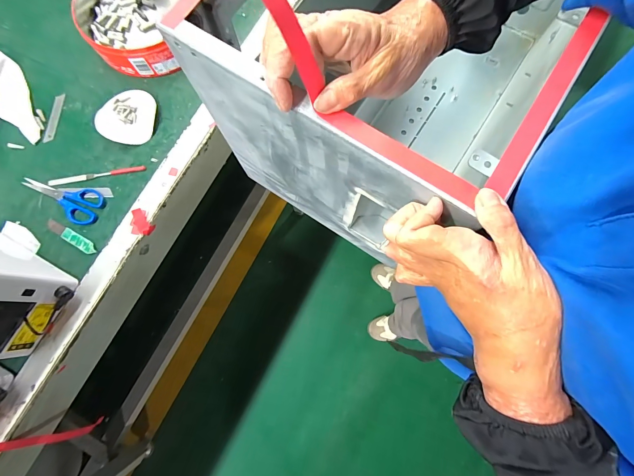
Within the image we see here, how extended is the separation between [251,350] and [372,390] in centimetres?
49.2

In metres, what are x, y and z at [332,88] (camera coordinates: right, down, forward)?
(0.011, -0.104, 0.215)

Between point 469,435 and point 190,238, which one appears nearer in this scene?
point 469,435

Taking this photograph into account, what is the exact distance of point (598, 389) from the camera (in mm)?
180

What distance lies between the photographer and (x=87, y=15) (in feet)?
1.92

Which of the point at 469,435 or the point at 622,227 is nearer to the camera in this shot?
the point at 622,227

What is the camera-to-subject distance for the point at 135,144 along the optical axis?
1.825 ft

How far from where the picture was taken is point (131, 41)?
594 mm

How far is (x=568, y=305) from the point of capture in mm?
192

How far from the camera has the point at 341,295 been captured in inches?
48.49

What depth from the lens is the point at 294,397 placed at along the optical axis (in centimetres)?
117.5

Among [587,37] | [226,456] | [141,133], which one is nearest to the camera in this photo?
[587,37]

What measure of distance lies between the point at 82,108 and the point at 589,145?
2.418 feet

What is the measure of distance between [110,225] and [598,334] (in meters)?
0.63

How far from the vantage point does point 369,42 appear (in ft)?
0.68

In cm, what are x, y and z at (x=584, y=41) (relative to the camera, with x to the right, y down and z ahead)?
(20.6, -15.1, 23.6)

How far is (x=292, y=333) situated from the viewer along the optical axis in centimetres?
120.0

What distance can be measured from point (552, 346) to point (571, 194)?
9.7 cm

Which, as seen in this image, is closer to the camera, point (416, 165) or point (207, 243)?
point (416, 165)

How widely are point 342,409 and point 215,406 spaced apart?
0.47m

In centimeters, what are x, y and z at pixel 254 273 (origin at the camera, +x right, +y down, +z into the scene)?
(-24.4, 13.8, 120.2)

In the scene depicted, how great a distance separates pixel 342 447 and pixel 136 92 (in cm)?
127.9

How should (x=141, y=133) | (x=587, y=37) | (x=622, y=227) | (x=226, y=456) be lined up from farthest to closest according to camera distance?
(x=226, y=456) > (x=141, y=133) > (x=587, y=37) > (x=622, y=227)
